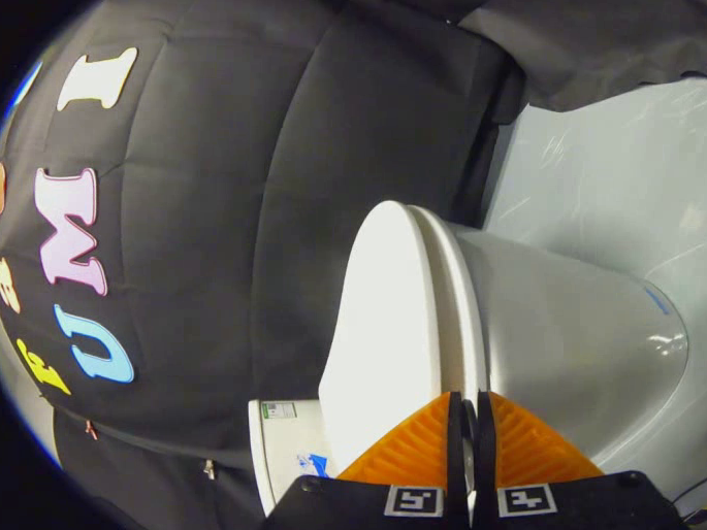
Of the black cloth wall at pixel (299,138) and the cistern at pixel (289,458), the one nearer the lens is the cistern.
